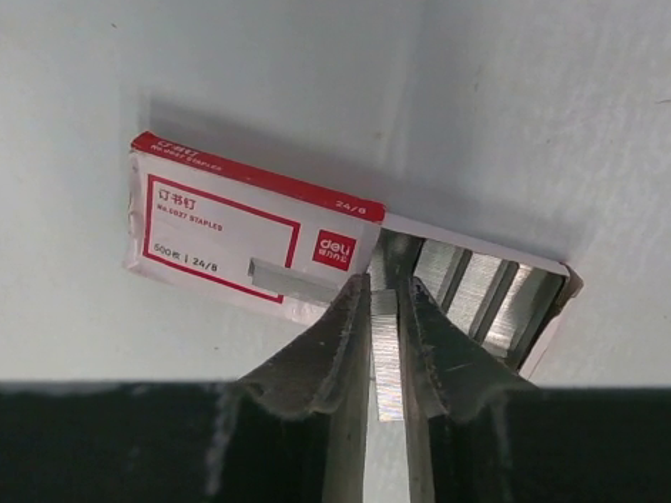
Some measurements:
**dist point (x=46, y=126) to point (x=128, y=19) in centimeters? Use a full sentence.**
The distance from point (x=46, y=126) to point (x=128, y=19) is 4.2cm.

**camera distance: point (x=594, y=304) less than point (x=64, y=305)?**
Yes

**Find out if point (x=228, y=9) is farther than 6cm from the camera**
Yes

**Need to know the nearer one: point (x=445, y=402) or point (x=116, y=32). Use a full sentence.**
Between point (x=445, y=402) and point (x=116, y=32), the one closer to the camera is point (x=445, y=402).

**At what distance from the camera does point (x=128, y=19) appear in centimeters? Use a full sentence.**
Point (x=128, y=19) has a depth from the camera of 14.2cm.

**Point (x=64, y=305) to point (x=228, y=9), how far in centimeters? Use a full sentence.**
The segment joining point (x=64, y=305) and point (x=228, y=9) has a length of 11.6cm.

